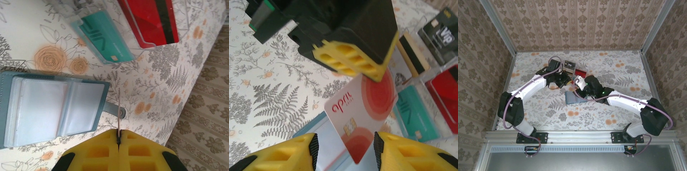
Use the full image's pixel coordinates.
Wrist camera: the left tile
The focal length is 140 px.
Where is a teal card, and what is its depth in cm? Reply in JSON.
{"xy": [103, 39], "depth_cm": 18.7}
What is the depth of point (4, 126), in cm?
16.8
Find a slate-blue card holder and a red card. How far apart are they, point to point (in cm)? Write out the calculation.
Slate-blue card holder: at (53, 107), depth ~ 19.5 cm
Red card: at (150, 19), depth ~ 16.7 cm
Offset in the image plane ~ 16.9 cm
Depth offset = 19.5 - 16.7 = 2.8 cm
Distance = sqrt(offset in the image plane**2 + depth offset**2) = sqrt(16.9**2 + 2.8**2) = 17.1 cm
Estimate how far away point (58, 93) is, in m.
0.191
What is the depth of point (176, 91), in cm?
50.2
